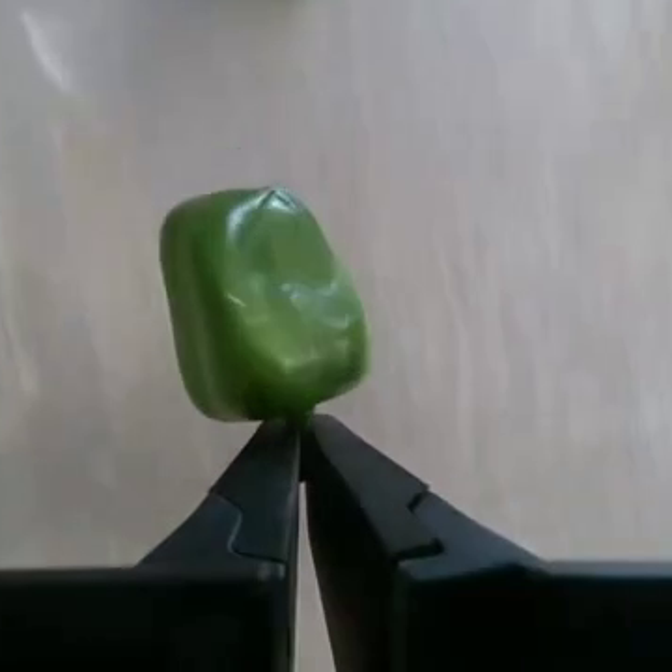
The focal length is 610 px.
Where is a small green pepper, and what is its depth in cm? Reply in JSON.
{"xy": [267, 316], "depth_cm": 9.5}
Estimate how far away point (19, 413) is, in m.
0.136
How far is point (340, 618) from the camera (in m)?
0.080
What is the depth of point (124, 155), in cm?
14.7
